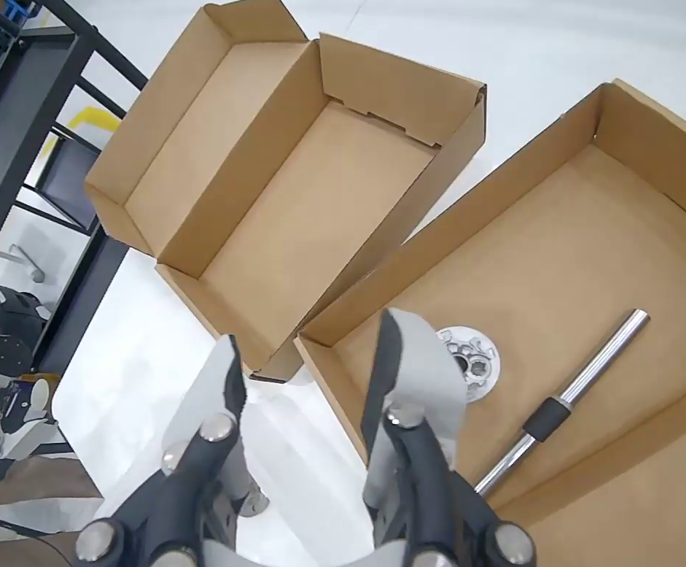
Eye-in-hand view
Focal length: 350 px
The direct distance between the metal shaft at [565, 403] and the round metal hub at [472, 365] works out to 7.6 centimeters.
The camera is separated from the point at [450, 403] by 9.1 centimeters.
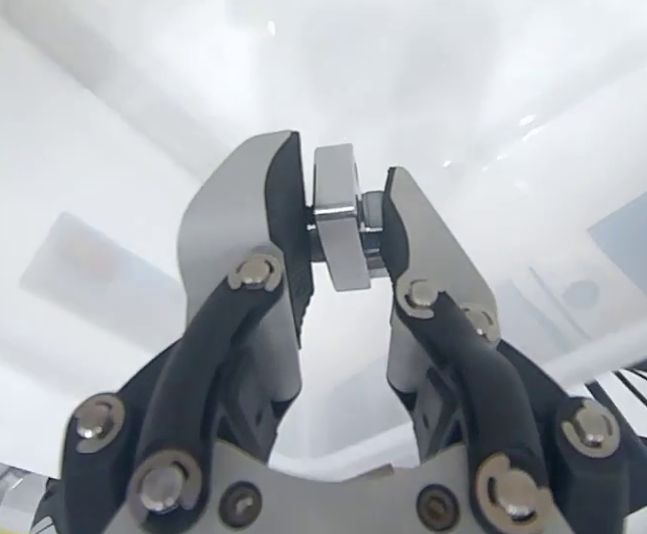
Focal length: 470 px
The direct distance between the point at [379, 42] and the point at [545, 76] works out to 6.7 centimeters.
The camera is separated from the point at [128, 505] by 6.8 centimeters.
